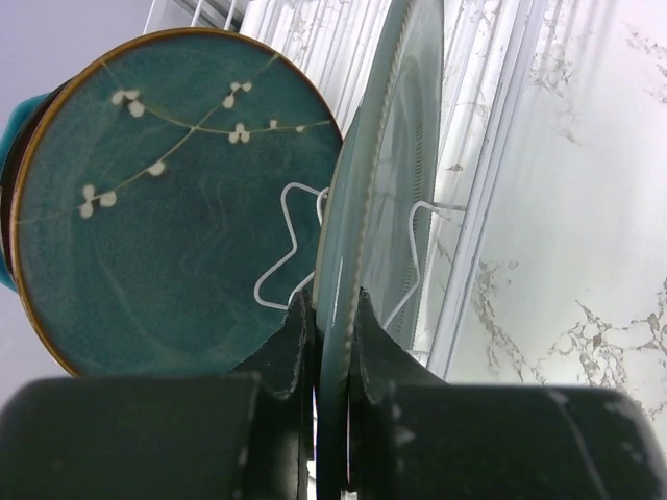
What's the range from the camera to pixel (x=583, y=343) (inches)? Round it. Tell me briefly. Pixel (x=583, y=343) has a depth from the camera of 10 inches.
From this vantage point, how far off is pixel (x=302, y=334) (inches)? Round it. Tell me briefly. The z-distance from the camera to pixel (x=302, y=334) is 4 inches.
what is distance of pixel (x=45, y=156) to the camera
Give it in inches. Round it. Tell me briefly. Pixel (x=45, y=156) is at a depth of 6 inches.
whats closer to the camera pixel (x=359, y=173) or pixel (x=484, y=116)
Tell me briefly. Comparing pixel (x=359, y=173) with pixel (x=484, y=116), the nearer to the camera is pixel (x=359, y=173).
dist pixel (x=583, y=343) to pixel (x=341, y=100) (inches)? Round it. Tell me briefly. The distance separating pixel (x=583, y=343) and pixel (x=341, y=100) is roughly 11 inches.
How far is pixel (x=549, y=19) from me, looking through this camera (inches)? Round it. Tell me briefly. From where the picture was taken, pixel (x=549, y=19) is about 11 inches away.
Give me the depth of pixel (x=341, y=100). Give it in inches. Round it. Tell me briefly. The range from the camera to pixel (x=341, y=100) is 15 inches.
